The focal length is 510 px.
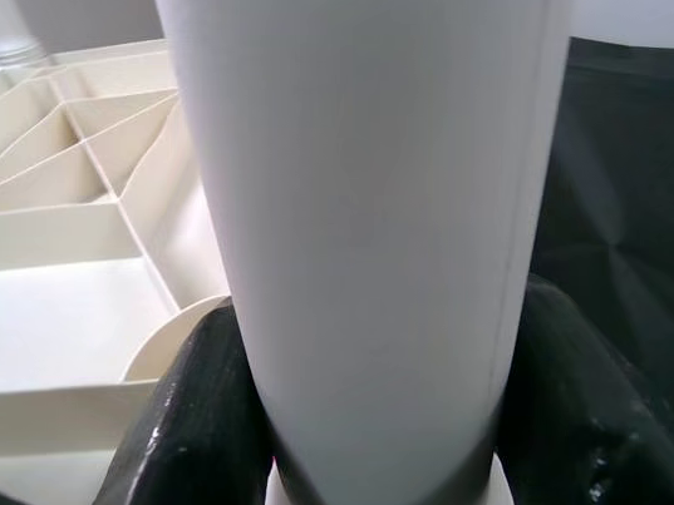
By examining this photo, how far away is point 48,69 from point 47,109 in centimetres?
9.8

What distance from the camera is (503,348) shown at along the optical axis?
6.0 cm

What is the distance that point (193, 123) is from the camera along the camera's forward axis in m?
0.054

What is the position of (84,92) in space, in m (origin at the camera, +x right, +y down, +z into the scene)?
(-0.219, -0.140, 0.437)

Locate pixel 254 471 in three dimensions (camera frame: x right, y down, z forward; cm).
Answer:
(-1.0, 2.7, 6.2)

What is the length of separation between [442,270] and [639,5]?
0.442m

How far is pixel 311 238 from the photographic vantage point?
0.168ft

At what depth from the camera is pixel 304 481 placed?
68 millimetres

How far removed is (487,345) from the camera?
5.8cm

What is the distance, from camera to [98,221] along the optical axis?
0.250 m

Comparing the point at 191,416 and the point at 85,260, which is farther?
the point at 85,260

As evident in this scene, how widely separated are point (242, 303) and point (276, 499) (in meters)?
0.035

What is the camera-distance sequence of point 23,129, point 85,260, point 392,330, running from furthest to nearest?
point 23,129 → point 85,260 → point 392,330

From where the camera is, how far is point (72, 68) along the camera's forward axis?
0.472 metres

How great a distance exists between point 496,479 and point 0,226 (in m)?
0.269

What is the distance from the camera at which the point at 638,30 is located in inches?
15.59

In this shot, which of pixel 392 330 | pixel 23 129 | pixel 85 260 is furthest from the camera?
pixel 23 129

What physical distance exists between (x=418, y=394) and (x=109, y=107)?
38.3 cm

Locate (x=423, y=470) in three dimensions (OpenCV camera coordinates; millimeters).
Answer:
(11, 27, 63)

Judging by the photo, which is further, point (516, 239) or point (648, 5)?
point (648, 5)

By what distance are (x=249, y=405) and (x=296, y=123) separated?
35 mm

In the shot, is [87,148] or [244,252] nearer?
[244,252]

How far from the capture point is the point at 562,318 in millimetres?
65
